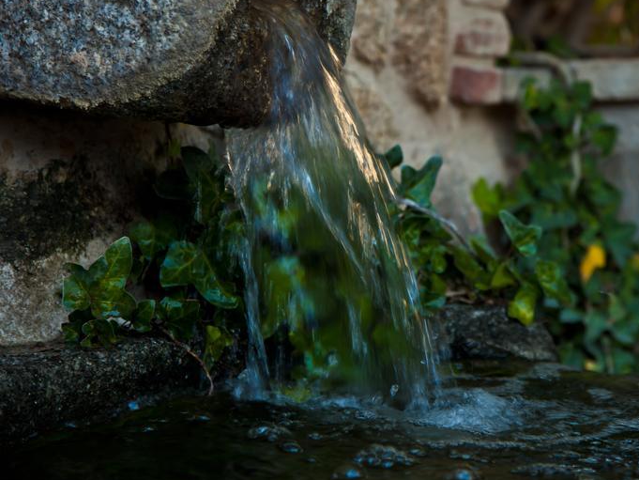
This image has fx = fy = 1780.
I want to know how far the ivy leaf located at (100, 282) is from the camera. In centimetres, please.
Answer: Somewhere near 224.5 centimetres.
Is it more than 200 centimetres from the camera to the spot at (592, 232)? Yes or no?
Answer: yes
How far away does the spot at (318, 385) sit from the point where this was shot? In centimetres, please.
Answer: 236.6 centimetres from the camera.
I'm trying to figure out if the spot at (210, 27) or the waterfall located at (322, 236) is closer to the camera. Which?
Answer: Going with the spot at (210, 27).
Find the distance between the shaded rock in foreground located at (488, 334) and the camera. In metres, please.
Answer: Depth: 2.555 metres.
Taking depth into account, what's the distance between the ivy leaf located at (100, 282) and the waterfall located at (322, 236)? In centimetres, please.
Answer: I'd say 30.7 centimetres.
